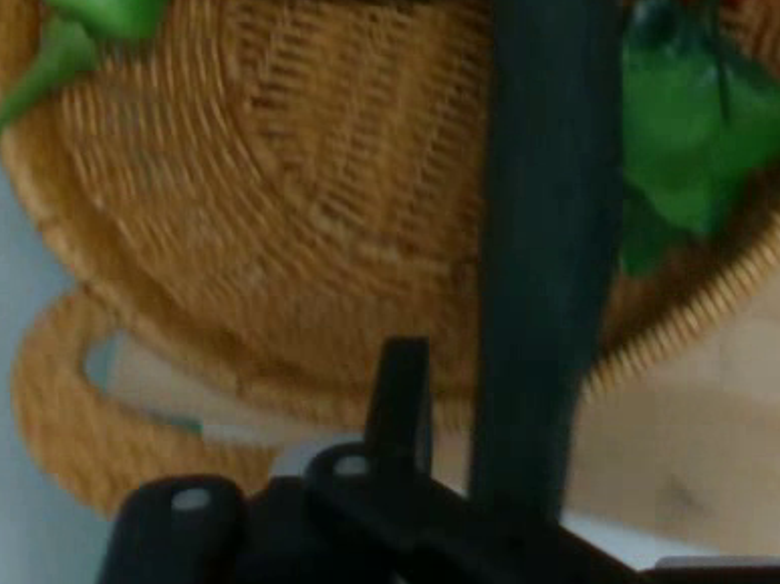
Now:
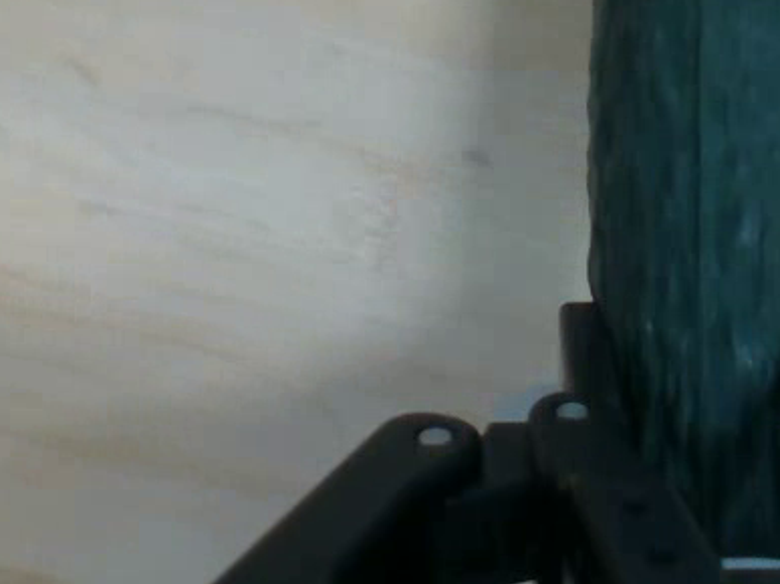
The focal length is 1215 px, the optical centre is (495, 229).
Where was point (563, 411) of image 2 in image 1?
on the gripper
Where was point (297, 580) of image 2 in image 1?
on the gripper
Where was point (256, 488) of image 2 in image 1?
out of view
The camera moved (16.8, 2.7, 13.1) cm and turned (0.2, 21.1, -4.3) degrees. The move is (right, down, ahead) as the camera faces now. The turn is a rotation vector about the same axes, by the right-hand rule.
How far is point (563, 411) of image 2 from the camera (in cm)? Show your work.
In image 1: it moves with the camera, so can't triangulate
Depth ≈ 14.6 cm
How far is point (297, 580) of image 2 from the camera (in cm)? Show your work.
In image 1: it moves with the camera, so can't triangulate
Depth ≈ 11.5 cm
